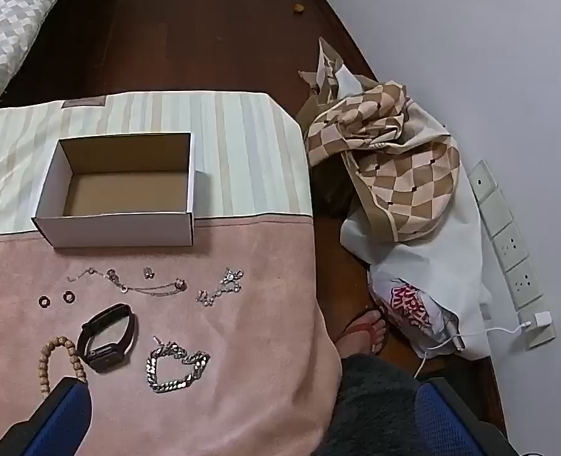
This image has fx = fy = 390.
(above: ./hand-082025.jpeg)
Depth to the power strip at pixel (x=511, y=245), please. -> 762 mm
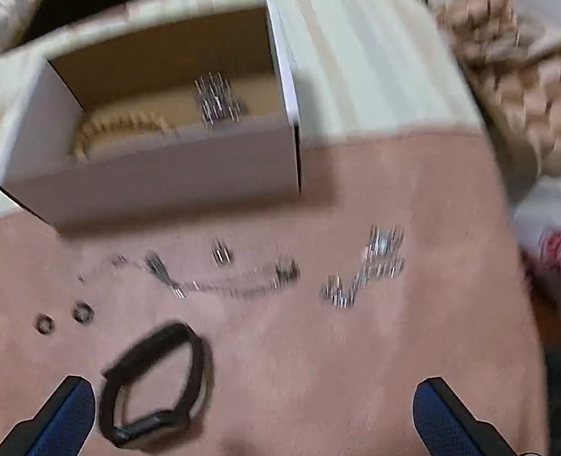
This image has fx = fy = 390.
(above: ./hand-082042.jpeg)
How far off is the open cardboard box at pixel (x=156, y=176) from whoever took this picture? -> 215 mm
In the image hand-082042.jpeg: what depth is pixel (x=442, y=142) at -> 255 mm
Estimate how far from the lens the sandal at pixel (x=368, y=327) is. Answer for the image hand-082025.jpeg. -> 851 mm
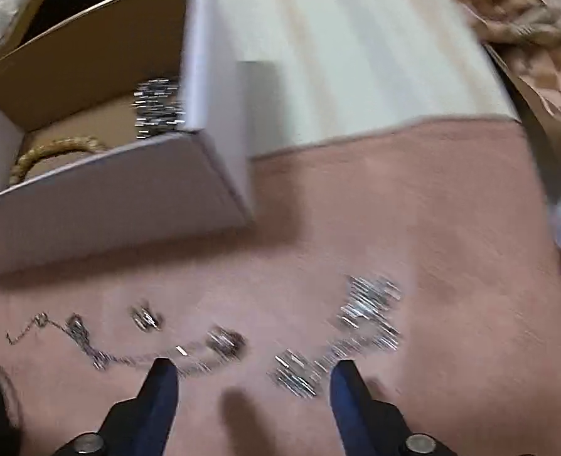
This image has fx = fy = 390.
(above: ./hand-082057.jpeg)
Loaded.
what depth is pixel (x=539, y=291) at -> 139 mm
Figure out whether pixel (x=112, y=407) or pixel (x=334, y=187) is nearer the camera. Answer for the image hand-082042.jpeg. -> pixel (x=112, y=407)
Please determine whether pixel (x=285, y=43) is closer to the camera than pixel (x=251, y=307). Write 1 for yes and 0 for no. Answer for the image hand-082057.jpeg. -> 0
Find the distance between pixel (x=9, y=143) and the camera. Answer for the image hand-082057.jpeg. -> 223 mm
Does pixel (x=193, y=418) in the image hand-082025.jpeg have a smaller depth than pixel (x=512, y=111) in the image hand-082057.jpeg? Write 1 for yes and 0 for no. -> 0
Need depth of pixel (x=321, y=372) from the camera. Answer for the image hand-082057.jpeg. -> 142 mm
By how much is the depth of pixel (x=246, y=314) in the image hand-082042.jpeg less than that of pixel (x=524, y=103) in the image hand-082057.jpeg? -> 221 mm
